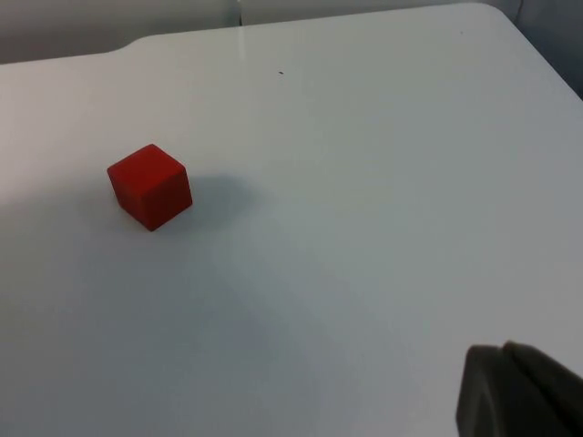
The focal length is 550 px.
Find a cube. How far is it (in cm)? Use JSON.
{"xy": [150, 187], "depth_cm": 47.6}
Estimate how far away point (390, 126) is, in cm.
60.6
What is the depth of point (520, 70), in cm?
67.2
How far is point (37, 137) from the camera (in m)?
0.60
